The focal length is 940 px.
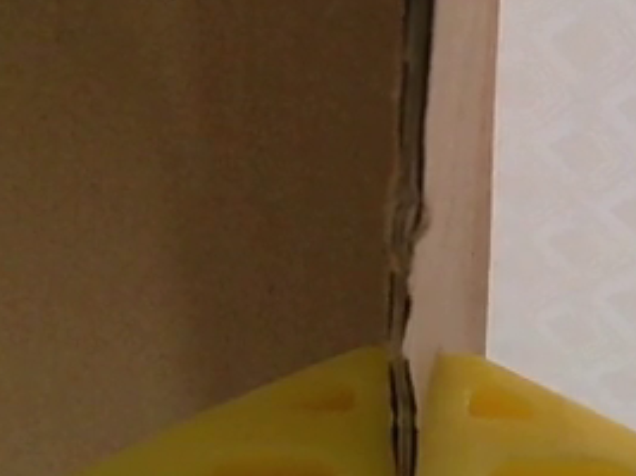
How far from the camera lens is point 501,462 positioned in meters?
0.072

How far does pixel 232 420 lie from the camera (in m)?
0.080

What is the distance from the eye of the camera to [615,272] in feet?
1.706

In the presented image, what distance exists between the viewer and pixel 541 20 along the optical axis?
0.451 meters

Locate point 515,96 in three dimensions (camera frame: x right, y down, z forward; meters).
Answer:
(0.105, -0.075, 0.486)

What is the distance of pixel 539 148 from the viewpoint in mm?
498

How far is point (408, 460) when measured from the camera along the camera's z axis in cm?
7.3

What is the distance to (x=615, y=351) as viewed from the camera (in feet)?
1.816

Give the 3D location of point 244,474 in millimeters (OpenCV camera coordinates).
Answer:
(-5, 18, 75)

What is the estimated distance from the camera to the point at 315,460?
74 mm

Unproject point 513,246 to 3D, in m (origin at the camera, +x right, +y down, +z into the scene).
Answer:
(0.115, 0.005, 0.547)

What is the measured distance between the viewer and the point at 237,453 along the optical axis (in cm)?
7.5
